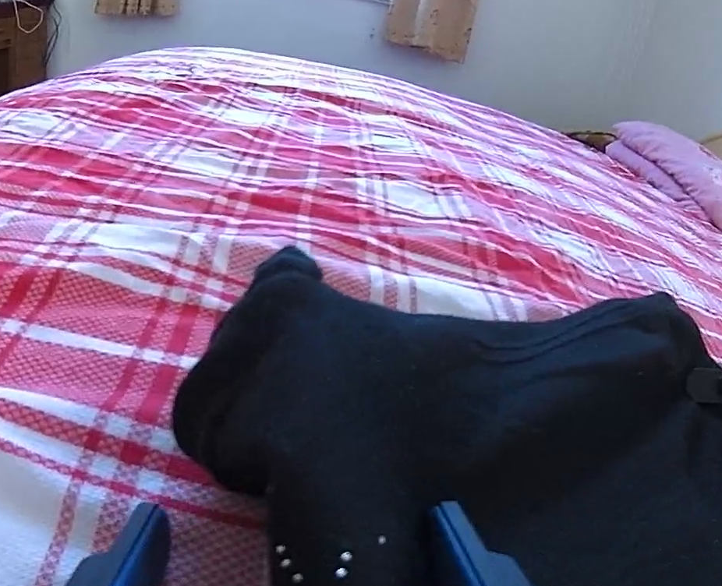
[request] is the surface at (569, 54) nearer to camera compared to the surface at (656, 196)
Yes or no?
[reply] No
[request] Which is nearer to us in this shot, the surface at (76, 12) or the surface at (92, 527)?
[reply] surface at (92, 527)
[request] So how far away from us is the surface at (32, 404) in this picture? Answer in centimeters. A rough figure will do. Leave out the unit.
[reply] 12
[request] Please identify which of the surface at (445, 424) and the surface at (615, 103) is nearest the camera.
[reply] surface at (445, 424)
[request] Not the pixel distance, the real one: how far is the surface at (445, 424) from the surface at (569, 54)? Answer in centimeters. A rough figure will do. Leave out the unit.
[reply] 245
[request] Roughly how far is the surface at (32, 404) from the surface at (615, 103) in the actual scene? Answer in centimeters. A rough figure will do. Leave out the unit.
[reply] 266
